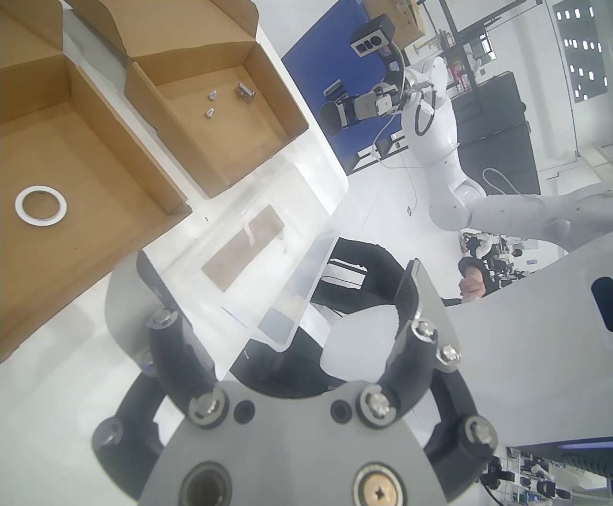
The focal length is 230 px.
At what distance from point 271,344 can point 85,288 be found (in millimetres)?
242

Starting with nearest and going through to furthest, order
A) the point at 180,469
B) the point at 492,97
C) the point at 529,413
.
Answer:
the point at 180,469
the point at 529,413
the point at 492,97

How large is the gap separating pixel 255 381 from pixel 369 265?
2.757 ft

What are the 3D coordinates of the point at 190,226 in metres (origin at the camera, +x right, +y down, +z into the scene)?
(-0.182, -0.045, 0.388)

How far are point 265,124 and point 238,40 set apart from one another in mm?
167

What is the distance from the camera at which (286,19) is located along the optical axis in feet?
6.220

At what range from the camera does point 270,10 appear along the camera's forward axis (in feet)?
5.808

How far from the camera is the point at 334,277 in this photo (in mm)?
1728

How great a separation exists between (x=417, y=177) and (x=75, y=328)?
4.451 metres

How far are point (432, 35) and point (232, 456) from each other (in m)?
5.400

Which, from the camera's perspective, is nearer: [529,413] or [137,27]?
[529,413]

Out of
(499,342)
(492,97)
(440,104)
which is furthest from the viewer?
(492,97)

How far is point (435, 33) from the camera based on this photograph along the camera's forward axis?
336.0cm

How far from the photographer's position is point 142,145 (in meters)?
0.291

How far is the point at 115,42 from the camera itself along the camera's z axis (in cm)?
29.1

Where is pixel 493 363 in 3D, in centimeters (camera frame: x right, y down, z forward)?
(26.0, 14.7, 28.7)

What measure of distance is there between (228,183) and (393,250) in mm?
2625

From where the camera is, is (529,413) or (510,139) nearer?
(529,413)

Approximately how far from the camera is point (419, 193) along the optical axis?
3719 millimetres

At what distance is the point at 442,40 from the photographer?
305.2 cm

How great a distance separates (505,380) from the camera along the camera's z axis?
0.264 m

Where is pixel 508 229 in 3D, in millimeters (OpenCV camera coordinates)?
(459, -49, 477)

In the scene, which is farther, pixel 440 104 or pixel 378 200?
pixel 378 200
